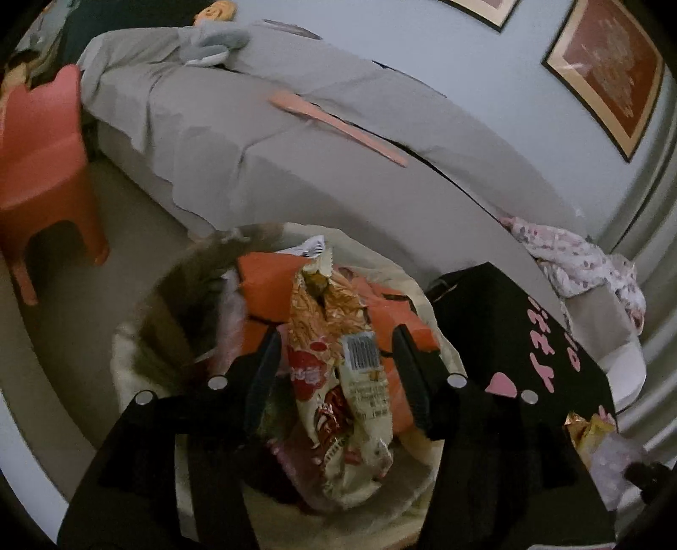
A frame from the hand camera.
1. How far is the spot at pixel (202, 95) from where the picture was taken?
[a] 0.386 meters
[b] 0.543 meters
b
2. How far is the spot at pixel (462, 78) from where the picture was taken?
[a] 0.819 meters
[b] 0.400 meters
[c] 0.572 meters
a
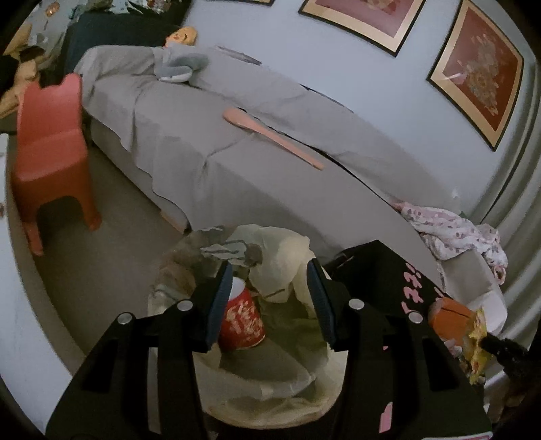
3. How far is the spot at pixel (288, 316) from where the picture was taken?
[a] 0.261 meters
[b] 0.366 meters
a
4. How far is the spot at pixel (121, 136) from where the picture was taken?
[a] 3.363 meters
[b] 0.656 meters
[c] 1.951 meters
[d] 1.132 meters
b
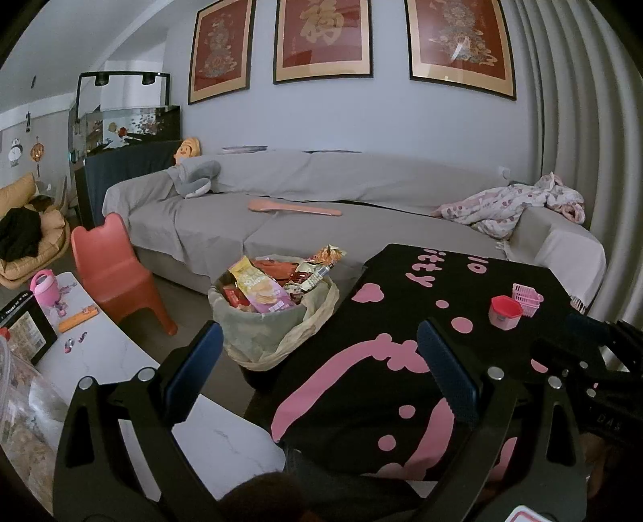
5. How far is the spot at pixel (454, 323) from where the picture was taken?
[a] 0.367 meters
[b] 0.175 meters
a
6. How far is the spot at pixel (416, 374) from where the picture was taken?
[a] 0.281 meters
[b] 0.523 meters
a
